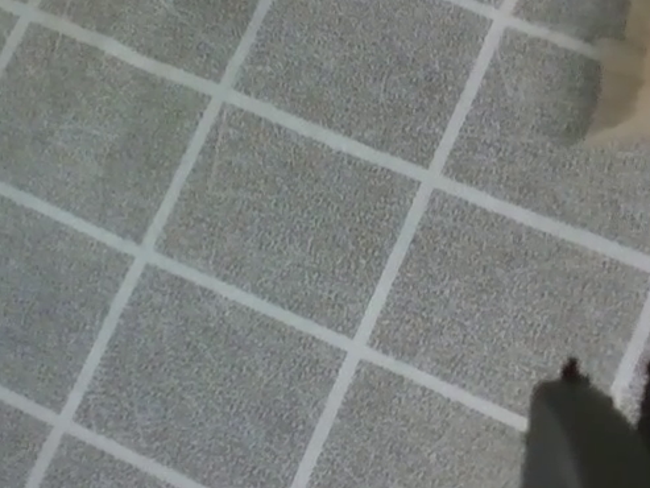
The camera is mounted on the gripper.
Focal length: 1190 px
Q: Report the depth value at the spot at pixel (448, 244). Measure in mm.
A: approximately 256 mm
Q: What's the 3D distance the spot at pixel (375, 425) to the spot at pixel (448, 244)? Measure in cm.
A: approximately 4.1 cm
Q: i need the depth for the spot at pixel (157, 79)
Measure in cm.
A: approximately 26.4 cm
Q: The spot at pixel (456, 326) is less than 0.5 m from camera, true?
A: yes
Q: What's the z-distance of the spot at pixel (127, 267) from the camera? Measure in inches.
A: approximately 10.0 in
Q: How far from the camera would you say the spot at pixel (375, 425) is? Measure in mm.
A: approximately 246 mm
